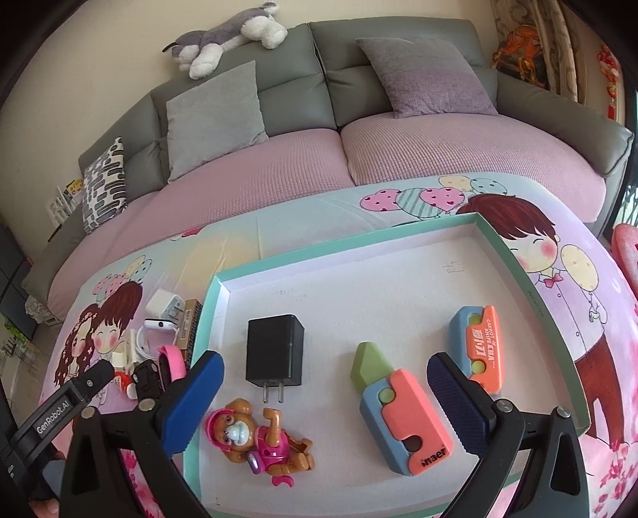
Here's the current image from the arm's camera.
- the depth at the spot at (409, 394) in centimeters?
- about 13.6 centimetres
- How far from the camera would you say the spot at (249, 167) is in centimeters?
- about 55.2 centimetres
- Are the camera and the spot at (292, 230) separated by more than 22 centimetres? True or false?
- true
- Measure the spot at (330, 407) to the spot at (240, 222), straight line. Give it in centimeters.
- about 30.9 centimetres
